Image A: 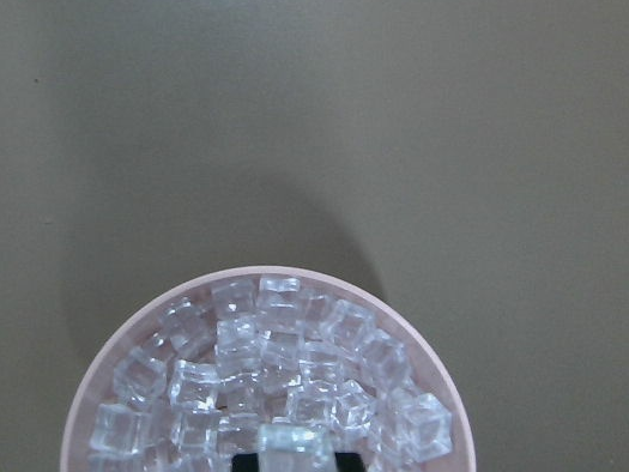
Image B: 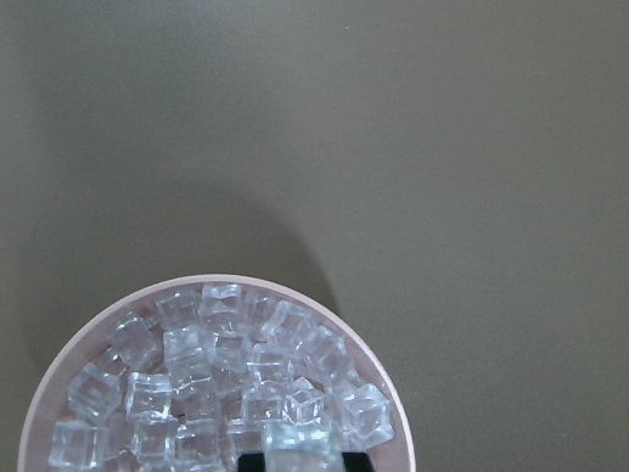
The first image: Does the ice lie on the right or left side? Left
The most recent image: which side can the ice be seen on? Left
